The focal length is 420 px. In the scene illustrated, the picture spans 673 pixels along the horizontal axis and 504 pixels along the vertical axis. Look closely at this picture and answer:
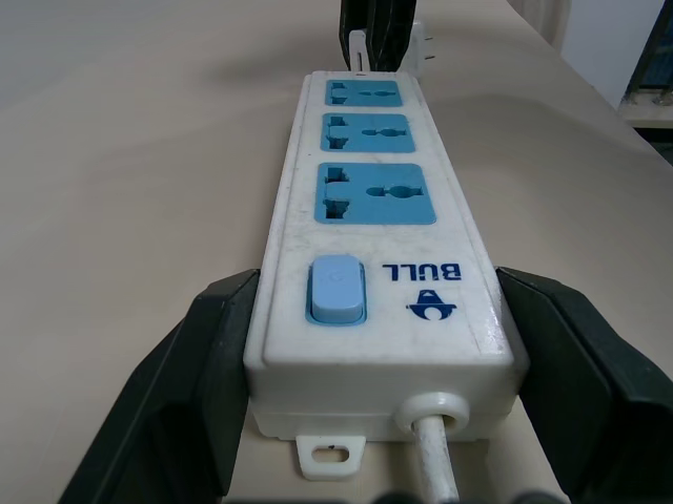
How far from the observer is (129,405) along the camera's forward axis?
6.2cm

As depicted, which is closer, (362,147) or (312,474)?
(312,474)

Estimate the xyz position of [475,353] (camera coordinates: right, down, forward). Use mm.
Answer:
(26, 19, 78)

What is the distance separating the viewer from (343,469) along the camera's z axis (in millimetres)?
94

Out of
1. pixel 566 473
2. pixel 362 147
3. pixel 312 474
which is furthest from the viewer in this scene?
pixel 362 147

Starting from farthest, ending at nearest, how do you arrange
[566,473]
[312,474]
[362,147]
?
[362,147]
[312,474]
[566,473]

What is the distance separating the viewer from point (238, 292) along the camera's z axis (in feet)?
0.274

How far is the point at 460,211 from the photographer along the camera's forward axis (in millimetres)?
113

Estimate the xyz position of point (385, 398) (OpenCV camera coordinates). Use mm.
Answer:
(10, 30, 84)

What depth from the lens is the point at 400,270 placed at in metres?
0.094

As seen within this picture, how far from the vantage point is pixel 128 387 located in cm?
6.4

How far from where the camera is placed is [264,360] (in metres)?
0.078

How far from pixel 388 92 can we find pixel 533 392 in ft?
0.476

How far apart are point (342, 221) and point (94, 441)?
0.234ft

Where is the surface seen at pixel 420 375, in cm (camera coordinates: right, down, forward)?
(1.6, 2.3, 7.9)

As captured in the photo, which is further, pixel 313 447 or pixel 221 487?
pixel 313 447

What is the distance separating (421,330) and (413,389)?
0.012 m

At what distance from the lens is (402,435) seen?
0.095 m

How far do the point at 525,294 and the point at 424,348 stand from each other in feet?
0.079

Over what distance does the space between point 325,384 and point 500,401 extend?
1.43 inches

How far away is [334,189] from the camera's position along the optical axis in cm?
12.0

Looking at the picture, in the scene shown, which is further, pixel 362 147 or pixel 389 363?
pixel 362 147

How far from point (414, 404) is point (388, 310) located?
20 mm
